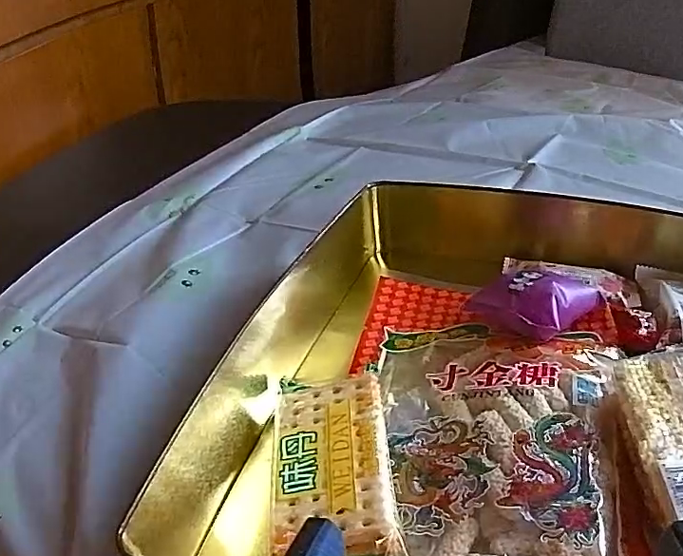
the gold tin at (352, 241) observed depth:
0.348m
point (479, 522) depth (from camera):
0.194m
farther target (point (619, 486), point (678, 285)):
point (678, 285)
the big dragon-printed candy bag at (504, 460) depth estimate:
0.212m
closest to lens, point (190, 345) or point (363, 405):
point (363, 405)
